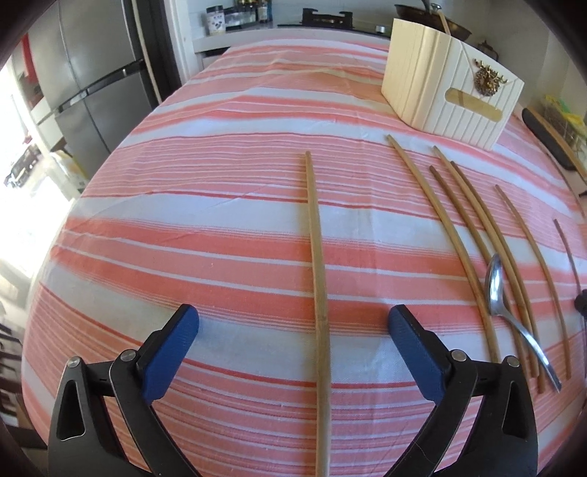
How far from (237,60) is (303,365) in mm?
543

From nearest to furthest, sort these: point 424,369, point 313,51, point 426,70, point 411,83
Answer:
point 424,369
point 426,70
point 411,83
point 313,51

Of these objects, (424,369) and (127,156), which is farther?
(127,156)

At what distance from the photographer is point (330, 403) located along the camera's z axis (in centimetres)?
8.5

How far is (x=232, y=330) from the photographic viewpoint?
0.343 ft

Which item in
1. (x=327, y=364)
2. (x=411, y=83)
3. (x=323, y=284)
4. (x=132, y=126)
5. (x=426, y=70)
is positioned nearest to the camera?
(x=327, y=364)

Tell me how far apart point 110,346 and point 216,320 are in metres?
0.077

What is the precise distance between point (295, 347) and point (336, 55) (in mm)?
548

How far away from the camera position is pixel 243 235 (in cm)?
13.4

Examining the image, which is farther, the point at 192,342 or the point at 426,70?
the point at 426,70

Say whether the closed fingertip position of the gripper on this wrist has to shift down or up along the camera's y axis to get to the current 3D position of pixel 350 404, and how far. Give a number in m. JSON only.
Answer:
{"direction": "down", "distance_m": 0.041}

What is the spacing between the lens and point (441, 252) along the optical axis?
126 millimetres

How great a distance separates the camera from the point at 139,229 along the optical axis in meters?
0.137

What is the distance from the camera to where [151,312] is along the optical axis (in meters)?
0.108

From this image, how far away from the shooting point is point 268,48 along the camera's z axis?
0.409m

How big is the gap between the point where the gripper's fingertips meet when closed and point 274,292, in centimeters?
2.0

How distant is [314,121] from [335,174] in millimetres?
79

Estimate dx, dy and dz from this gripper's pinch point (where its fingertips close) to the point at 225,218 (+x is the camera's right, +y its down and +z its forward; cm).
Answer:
(-4.2, -5.0, 0.9)

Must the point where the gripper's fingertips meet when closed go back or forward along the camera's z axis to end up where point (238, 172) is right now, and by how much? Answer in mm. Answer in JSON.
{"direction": "forward", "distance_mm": 31}

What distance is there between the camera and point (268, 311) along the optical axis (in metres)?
0.110

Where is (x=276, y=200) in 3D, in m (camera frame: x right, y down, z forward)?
(-0.010, -0.028, 0.147)

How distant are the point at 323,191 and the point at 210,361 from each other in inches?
4.92

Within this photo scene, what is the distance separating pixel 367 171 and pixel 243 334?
14.2cm

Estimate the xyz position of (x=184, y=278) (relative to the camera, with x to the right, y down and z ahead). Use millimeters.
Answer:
(-61, 21, 119)

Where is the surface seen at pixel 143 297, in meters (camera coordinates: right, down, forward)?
(-0.089, 0.033, 0.112)

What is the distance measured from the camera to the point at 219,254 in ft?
0.417

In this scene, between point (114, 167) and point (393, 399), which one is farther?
point (114, 167)
